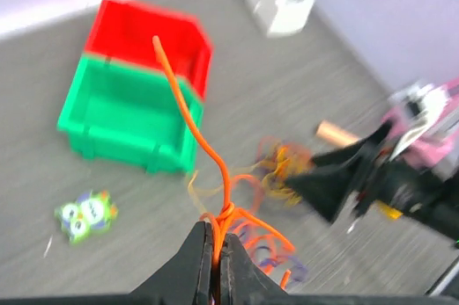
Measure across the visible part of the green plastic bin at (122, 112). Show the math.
Real size ≈ 13.2 cm
Edge pixels: (122, 161), (142, 68)
Apparent size = √((142 − 122)² + (161 − 68)²) = 95 px
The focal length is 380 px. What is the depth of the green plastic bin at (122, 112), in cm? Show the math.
Depth = focal length × real size ÷ apparent size = 380 × 13.2 ÷ 95 = 52.8 cm
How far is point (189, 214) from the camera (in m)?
0.55
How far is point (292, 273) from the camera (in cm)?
55.4
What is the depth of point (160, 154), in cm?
49.3
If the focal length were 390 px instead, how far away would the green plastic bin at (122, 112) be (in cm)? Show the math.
Depth = focal length × real size ÷ apparent size = 390 × 13.2 ÷ 95 = 54.2 cm
